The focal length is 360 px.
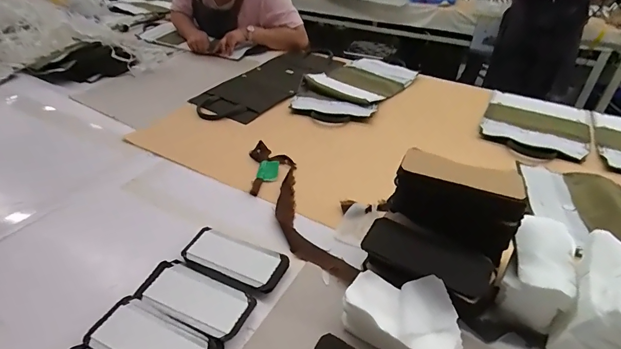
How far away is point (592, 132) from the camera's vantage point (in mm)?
890

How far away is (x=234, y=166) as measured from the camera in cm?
95.7

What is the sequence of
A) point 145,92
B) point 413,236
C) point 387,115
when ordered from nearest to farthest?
point 413,236 < point 387,115 < point 145,92

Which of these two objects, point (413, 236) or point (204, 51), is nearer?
point (413, 236)

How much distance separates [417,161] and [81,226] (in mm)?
584

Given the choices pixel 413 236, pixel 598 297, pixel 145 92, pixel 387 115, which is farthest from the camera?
pixel 145 92

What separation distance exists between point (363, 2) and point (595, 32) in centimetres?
104.6

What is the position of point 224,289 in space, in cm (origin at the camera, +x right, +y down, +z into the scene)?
(-12.5, 16.8, 53.0)

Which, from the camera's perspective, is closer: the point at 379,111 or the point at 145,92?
the point at 379,111

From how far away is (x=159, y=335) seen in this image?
1.557ft

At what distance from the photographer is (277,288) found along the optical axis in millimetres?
555

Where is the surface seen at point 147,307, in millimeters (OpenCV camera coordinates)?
(-227, 185, 505)

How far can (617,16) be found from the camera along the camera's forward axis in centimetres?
161.4

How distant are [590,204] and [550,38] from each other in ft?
3.754

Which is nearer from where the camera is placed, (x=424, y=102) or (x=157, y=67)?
(x=424, y=102)

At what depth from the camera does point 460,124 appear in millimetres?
914

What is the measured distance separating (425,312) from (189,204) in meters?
0.439

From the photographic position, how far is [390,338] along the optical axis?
462 millimetres

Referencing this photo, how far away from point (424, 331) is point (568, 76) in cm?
165.9

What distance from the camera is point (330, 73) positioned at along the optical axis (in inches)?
46.38

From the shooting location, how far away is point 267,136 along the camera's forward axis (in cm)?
96.7

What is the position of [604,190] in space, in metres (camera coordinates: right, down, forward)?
(0.587, 0.032, 0.733)

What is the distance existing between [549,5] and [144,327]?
5.671ft
